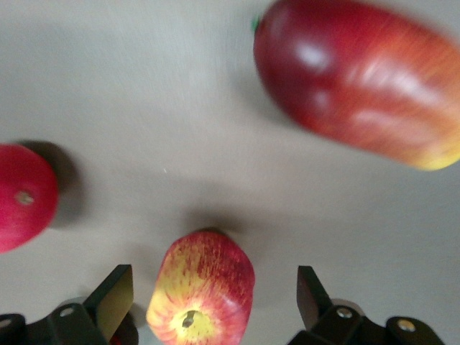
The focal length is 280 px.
By how much, and which way, is the elongated red-yellow mango seen at [360, 78] off to the side of the gripper? right 64 mm
Using the camera on the wrist, should the hand be nudged up or down to point right at the elongated red-yellow mango seen at [360, 78]? up
Report the distance the plain red round fruit seen at [21, 198] lies ahead of the fingertips along the gripper's heading. around 11 mm
What is the Euclidean distance from the gripper fingertips to the apple seen at [205, 292]? around 10 mm
To get my fingers lined up with the plain red round fruit seen at [21, 198], which way and how far do I move sideways? left 121 mm
